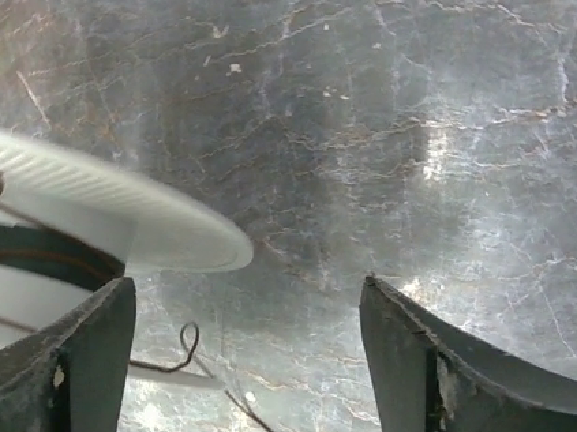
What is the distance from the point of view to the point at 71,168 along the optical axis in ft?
0.581

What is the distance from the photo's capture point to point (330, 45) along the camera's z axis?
271 mm

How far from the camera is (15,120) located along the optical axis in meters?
0.468

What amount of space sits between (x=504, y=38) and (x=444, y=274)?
0.105 metres

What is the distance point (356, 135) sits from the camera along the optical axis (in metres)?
0.269

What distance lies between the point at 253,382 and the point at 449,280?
5.87 inches

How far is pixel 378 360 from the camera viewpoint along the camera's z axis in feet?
0.438

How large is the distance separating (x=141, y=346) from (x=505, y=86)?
0.309 m

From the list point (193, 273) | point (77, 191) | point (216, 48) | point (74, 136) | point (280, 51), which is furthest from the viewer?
point (74, 136)

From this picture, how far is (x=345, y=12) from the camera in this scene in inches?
10.36

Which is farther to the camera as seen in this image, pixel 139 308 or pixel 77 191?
pixel 139 308

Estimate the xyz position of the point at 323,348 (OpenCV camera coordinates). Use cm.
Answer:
(1.9, 7.4, 29.8)

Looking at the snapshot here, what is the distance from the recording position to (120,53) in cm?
36.8

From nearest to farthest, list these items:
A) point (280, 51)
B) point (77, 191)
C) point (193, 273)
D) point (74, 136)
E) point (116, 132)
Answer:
point (77, 191) → point (280, 51) → point (193, 273) → point (116, 132) → point (74, 136)

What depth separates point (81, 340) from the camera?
0.331ft

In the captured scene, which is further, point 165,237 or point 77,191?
point 165,237

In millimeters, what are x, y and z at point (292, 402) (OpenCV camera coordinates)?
(2, 112, 318)

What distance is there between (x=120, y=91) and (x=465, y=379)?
1.132 feet

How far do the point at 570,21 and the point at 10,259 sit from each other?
236mm

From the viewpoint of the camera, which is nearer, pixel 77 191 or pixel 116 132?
pixel 77 191

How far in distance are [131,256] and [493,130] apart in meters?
0.171

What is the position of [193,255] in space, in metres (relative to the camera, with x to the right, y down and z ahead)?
(-0.044, 0.018, 0.245)

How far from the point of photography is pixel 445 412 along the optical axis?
89 mm
